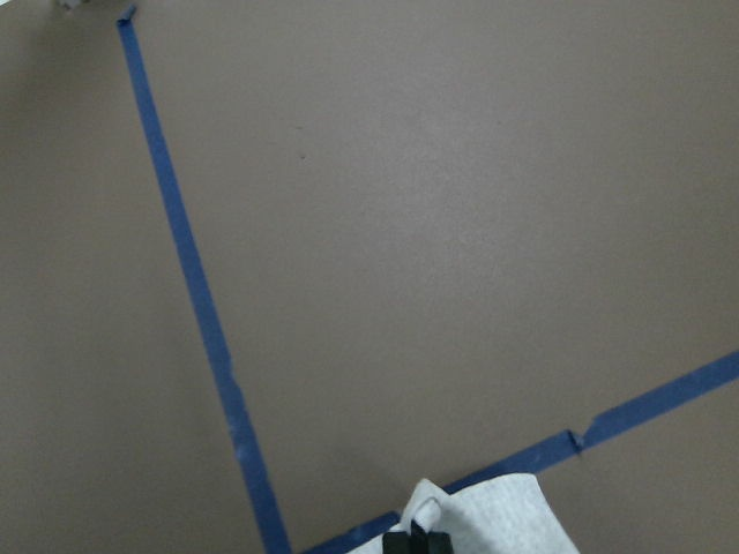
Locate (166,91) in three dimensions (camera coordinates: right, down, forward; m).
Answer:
(-0.125, -0.113, 0.327)

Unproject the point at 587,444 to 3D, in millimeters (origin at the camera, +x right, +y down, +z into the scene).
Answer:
(89, 70, 219)

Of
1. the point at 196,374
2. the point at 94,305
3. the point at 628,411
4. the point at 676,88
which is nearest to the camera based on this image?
the point at 628,411

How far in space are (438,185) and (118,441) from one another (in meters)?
0.20

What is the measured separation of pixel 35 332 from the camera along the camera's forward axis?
0.27m

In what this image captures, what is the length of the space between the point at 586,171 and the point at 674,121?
59 millimetres

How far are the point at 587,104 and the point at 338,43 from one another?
0.15 metres

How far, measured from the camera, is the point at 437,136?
0.965 ft

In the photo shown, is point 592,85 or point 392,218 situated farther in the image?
point 592,85

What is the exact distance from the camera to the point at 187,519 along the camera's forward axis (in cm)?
22.1

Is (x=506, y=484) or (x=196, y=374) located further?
(x=196, y=374)

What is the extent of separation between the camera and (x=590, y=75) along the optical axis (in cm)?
30.2

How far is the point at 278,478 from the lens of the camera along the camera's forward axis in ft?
0.74

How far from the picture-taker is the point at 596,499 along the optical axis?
0.21 meters

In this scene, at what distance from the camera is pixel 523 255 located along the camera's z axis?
258 mm

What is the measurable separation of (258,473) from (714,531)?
181 millimetres

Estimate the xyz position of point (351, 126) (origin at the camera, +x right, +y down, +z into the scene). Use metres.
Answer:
(-0.011, -0.085, 0.303)

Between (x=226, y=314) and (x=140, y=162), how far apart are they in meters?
0.11

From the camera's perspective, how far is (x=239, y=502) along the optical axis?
222mm

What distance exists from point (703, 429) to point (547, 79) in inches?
7.82

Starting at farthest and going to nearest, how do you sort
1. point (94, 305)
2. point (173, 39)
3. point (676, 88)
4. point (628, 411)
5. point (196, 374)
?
point (173, 39), point (676, 88), point (94, 305), point (196, 374), point (628, 411)

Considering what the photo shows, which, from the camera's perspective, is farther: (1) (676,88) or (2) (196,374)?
(1) (676,88)

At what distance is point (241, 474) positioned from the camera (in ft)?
0.74
